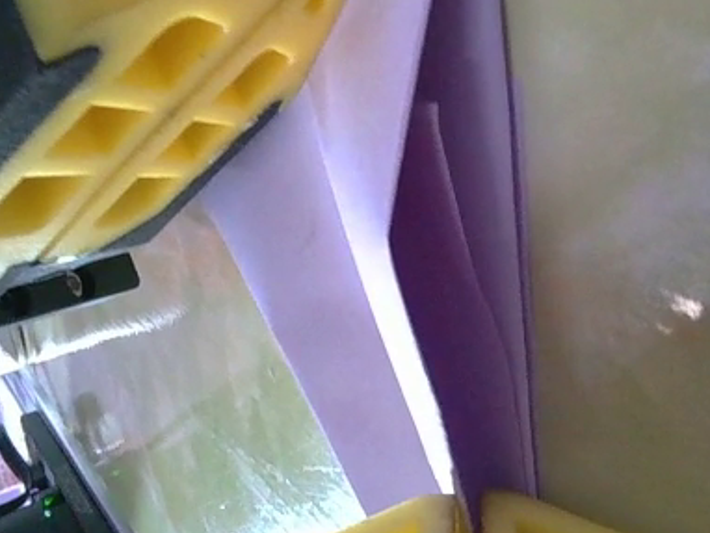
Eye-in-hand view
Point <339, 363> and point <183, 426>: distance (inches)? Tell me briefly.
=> Going straight from point <339, 363> to point <183, 426> covers 4.2 in.
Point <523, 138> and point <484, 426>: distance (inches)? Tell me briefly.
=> Going straight from point <523, 138> to point <484, 426> covers 1.4 in.
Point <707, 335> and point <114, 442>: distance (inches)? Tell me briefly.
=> Going straight from point <707, 335> to point <114, 442> covers 10.9 in.
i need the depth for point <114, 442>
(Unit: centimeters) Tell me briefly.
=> Along the camera's viewing axis, point <114, 442> is 30.2 cm out.
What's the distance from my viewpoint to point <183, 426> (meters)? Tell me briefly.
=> Relative to the camera, point <183, 426> sits at a depth of 0.213 m.
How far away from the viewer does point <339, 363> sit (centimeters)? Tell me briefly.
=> The range from the camera to point <339, 363> is 12.1 cm.
